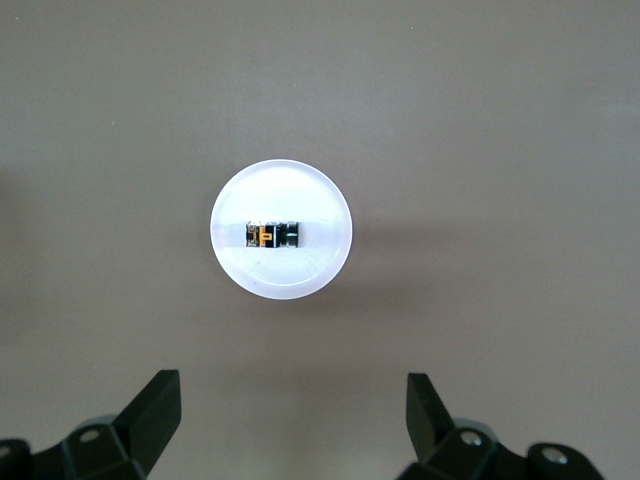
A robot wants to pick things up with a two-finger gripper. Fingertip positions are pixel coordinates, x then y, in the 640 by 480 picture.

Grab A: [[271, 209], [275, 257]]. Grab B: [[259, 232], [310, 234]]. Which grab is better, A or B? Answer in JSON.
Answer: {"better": "A", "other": "finger_hits_object"}

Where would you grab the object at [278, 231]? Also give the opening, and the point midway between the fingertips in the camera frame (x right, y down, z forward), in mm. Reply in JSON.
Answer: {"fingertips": [[273, 214], [274, 251]], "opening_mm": 49, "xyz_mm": [-64, -11, 514]}

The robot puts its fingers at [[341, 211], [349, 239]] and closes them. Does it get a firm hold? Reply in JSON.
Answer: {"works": false, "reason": "too_narrow"}

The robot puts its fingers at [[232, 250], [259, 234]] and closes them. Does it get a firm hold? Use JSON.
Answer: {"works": false, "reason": "misses"}

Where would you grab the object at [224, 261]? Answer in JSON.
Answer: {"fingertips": [[323, 264], [342, 279]]}

